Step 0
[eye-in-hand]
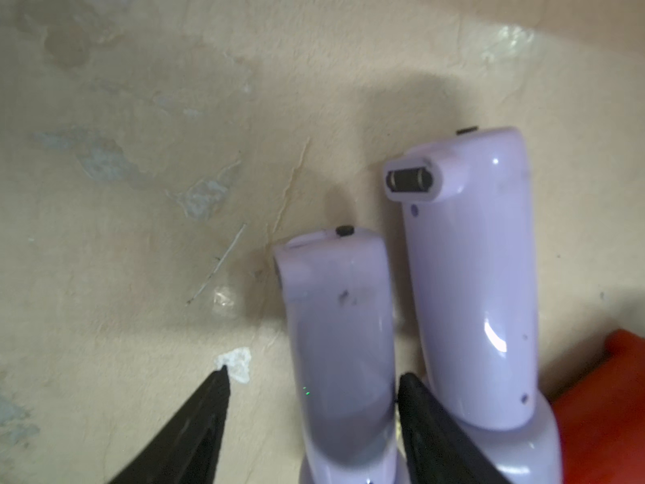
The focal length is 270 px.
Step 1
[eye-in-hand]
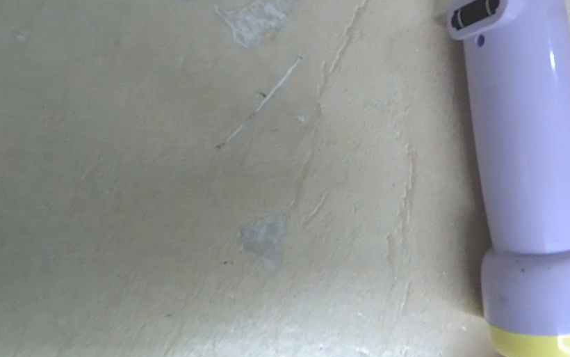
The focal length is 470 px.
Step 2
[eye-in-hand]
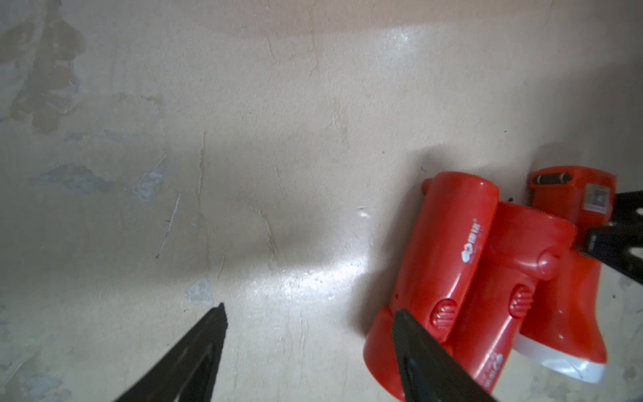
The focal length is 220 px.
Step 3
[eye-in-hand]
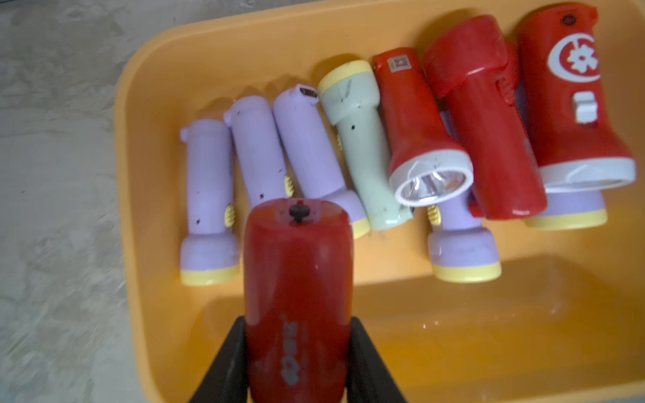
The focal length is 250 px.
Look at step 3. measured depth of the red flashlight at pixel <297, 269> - 2.5 inches
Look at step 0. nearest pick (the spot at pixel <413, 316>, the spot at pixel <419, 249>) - The spot at pixel <419, 249>
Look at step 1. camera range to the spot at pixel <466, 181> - 6.7 inches
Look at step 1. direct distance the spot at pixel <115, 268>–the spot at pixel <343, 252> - 2.9 inches
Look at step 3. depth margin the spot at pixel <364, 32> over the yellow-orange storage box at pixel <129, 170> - 1.0 inches
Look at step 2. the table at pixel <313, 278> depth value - 5.8 inches
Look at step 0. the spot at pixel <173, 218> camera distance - 4.0 inches
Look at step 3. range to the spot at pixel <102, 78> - 8.4 inches
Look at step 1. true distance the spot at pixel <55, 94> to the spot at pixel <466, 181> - 5.5 inches
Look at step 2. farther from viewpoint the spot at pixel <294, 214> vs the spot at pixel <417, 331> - The spot at pixel <294, 214>
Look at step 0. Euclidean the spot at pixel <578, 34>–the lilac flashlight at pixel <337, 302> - 4.7 inches
